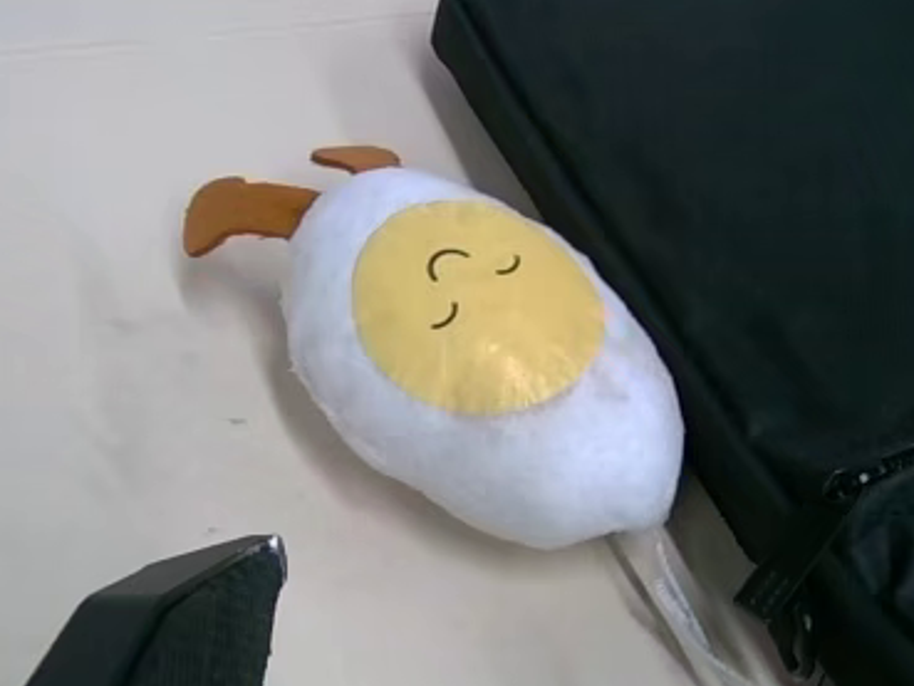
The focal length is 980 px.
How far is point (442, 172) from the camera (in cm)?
27.7
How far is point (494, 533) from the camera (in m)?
0.194
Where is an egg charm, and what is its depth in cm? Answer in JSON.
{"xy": [461, 345], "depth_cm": 18.1}
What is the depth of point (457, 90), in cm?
30.2
